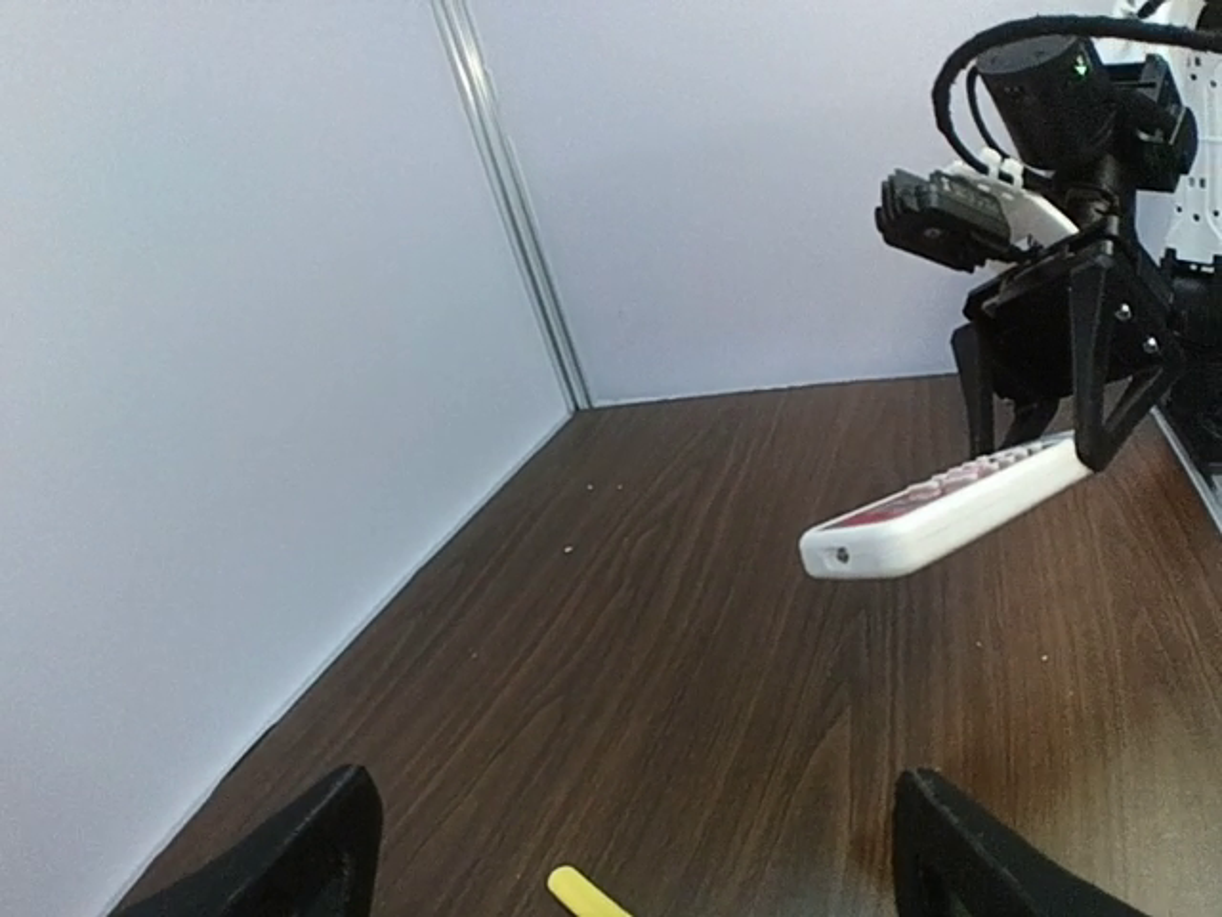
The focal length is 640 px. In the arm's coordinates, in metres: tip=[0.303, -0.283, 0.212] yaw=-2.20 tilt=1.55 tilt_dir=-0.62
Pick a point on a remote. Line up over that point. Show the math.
Remote: pixel (923, 524)
Spot straight below the gripper: below the picture
Gap right in the picture ≈ 0.079 m
Gap up in the picture ≈ 0.086 m
Picture right, in the arm's axes = (cos(yaw), sin(yaw)) = (cos(-2.20), sin(-2.20)) = (-0.589, -0.808)
Picture up, in the arm's axes = (-sin(yaw), cos(yaw)) = (0.808, -0.589)
Move = gap right * picture right + gap up * picture up = 0.079 * (-0.589, -0.808) + 0.086 * (0.808, -0.589) = (0.023, -0.114) m
New position = tip + move = (0.303, -0.283) + (0.023, -0.114) = (0.326, -0.397) m
Length of the move = sqrt(0.023^2 + (-0.114)^2) = 0.116 m
Lined up before the move (within 0.02 m)? 0.116 >= 0.02, so no
